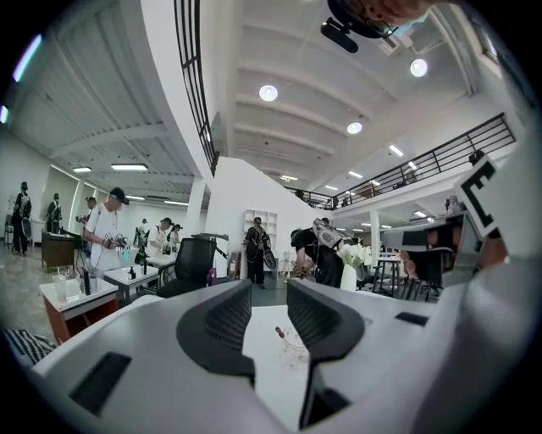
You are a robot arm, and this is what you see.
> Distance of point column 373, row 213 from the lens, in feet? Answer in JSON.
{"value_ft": 14.1}
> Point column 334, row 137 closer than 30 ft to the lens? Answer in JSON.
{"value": true}
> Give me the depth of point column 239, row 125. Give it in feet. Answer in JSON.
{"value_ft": 18.0}
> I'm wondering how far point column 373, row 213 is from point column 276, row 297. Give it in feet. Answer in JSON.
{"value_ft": 15.6}
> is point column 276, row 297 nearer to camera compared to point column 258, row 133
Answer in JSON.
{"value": true}
